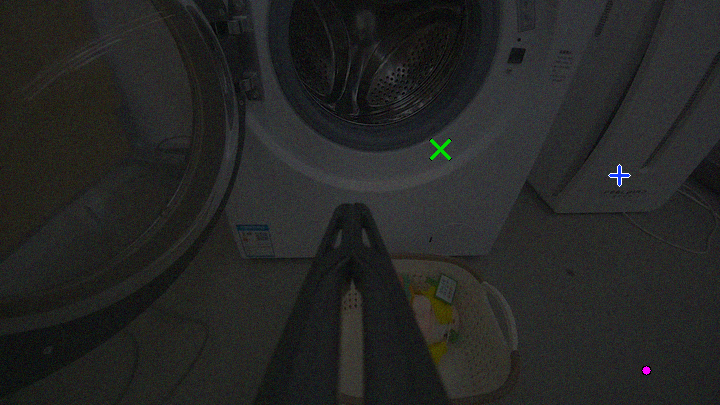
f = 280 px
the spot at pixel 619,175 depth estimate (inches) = 29.4
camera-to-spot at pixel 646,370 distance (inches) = 19.5
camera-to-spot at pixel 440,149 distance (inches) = 20.4
